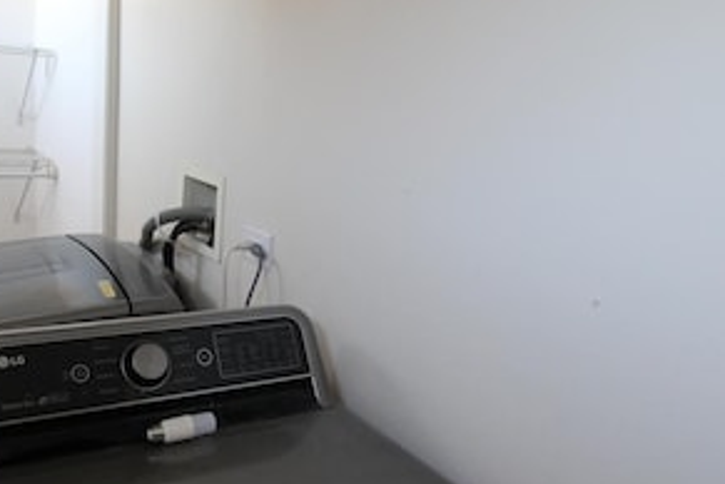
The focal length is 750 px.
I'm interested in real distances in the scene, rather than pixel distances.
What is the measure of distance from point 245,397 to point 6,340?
1.32 feet

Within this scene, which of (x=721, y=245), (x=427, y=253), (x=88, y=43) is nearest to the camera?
(x=721, y=245)

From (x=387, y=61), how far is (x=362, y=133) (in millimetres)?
131

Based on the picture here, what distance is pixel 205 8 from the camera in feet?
5.83

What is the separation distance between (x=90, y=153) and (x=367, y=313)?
1.48 meters

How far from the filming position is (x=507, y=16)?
3.50ft

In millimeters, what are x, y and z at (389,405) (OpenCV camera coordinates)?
(43, 286, 1293)

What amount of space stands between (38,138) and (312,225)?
2.02 meters

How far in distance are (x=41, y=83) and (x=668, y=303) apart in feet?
8.95

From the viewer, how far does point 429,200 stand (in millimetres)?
1201

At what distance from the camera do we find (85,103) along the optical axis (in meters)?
2.48

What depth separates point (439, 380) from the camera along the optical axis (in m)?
1.20

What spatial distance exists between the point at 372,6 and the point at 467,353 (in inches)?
23.6

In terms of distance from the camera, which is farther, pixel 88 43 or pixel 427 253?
pixel 88 43

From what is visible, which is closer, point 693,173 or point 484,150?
point 693,173

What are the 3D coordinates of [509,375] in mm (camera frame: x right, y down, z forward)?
(204, 192, 1081)

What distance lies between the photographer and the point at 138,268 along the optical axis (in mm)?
1699

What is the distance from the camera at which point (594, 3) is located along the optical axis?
96 centimetres

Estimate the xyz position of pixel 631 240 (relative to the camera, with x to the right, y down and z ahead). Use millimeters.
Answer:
(314, 2, 929)

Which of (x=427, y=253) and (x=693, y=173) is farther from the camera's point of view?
(x=427, y=253)

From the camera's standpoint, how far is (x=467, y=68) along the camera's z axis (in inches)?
44.3

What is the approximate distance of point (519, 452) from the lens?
1.07 metres

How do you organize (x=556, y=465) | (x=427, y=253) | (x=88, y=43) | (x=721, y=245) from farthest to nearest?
(x=88, y=43) → (x=427, y=253) → (x=556, y=465) → (x=721, y=245)
